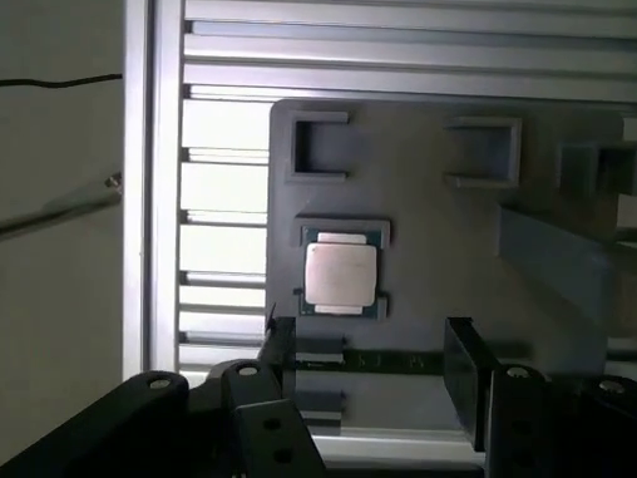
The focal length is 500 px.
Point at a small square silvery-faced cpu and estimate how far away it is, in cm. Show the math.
Location: (340, 280)
Edges: (341, 233), (341, 314)
Size in pixels = 314 − 233 = 81 px
Real size ≈ 4.9 cm
Distance = focal length × real size ÷ size in pixels = 500 × 4.9 ÷ 81 = 30.2 cm
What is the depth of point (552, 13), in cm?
30.2
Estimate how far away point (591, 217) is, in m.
0.31
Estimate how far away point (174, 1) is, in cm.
30.5
